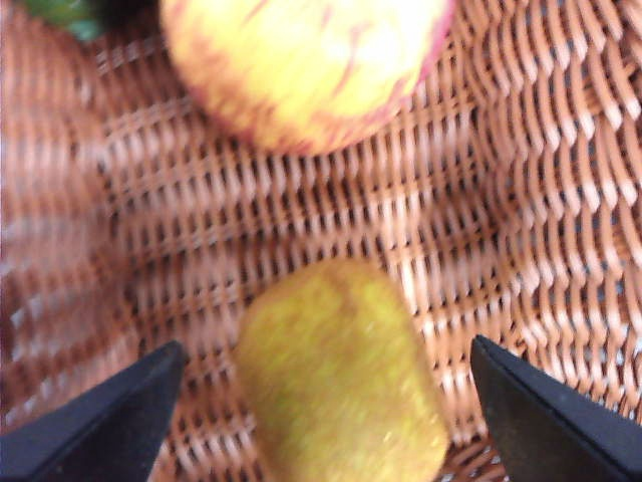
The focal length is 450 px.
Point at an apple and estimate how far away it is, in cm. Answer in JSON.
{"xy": [302, 65], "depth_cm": 9.6}
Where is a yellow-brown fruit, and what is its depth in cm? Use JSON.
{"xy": [341, 377], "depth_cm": 11.1}
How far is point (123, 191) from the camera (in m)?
0.153
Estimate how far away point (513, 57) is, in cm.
14.6
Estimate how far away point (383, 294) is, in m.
0.121
